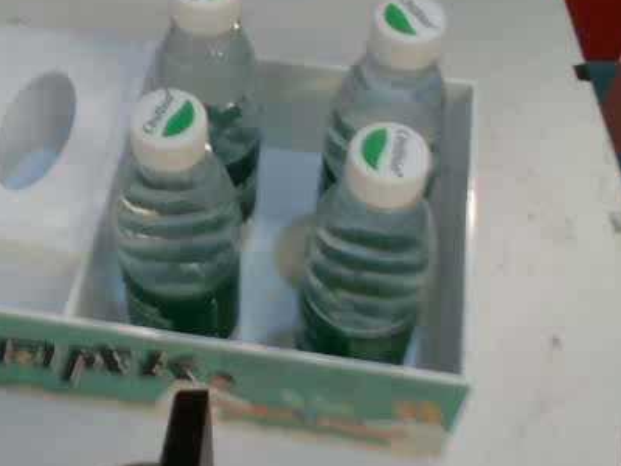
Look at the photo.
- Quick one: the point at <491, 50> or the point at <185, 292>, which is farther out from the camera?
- The point at <491, 50>
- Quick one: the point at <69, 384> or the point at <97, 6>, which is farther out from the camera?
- The point at <97, 6>
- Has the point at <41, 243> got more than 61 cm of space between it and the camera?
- No
